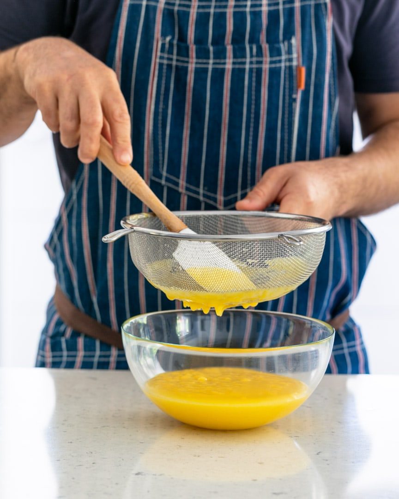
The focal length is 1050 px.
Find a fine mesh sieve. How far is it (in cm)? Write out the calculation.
Location: (240, 241)
Edges: (105, 241), (322, 253)
Apparent span = sqrt((322 - 105)^2 + (253 - 241)^2) = 217 px
Physical span: about 21.3 cm
Distance from the camera = focal length * physical span / apparent span = 1050 * 21.3 / 217 = 103.1 cm
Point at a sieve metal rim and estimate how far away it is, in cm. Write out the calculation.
Location: (250, 236)
Edges: (122, 226), (331, 226)
Apparent span = 331 - 122 = 209 px
Physical span: about 20.2 cm
Distance from the camera = focal length * physical span / apparent span = 1050 * 20.2 / 209 = 101.5 cm
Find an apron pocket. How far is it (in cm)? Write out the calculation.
Location: (220, 117)
Edges: (183, 208), (257, 45)
Apparent span = sqrt((257 - 183)^2 + (208 - 45)^2) = 179 px
Physical span: about 21.6 cm
Distance from the camera = focal length * physical span / apparent span = 1050 * 21.6 / 179 = 126.7 cm
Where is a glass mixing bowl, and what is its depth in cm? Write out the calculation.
Location: (226, 363)
Edges: (128, 362), (326, 365)
Apparent span = sqrt((326 - 128)^2 + (365 - 362)^2) = 198 px
Physical span: about 19.0 cm
Distance from the camera = focal length * physical span / apparent span = 1050 * 19.0 / 198 = 100.8 cm
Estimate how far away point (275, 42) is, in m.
1.264
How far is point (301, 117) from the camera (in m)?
1.273
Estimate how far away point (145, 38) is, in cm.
125.8
